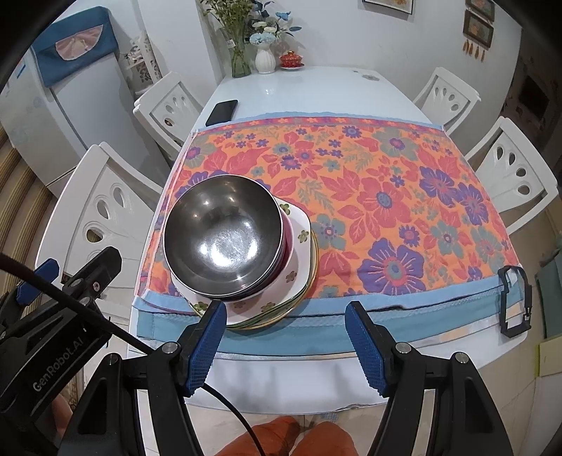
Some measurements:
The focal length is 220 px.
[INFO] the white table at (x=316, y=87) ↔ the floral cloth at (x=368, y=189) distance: 550 mm
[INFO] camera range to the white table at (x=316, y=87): 624 mm
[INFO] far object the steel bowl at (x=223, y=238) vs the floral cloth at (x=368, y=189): The floral cloth
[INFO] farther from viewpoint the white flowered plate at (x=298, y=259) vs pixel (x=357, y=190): Pixel (x=357, y=190)
